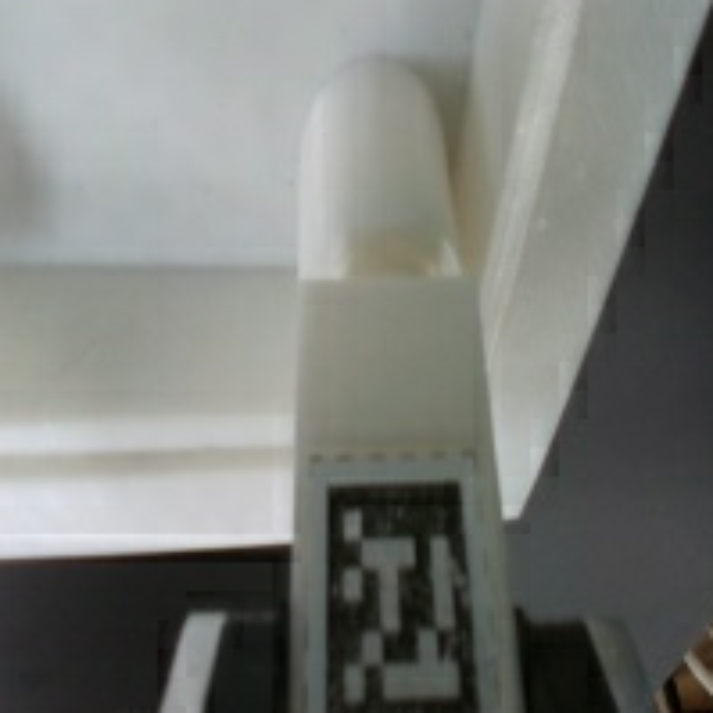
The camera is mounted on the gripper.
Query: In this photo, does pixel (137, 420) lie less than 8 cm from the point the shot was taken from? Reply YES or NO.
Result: NO
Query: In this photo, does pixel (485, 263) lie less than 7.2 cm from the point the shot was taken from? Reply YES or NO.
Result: NO
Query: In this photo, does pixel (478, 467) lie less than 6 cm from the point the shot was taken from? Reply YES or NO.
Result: NO
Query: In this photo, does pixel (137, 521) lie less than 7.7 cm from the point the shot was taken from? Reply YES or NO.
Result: NO
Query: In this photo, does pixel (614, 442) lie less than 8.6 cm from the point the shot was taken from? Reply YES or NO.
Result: NO
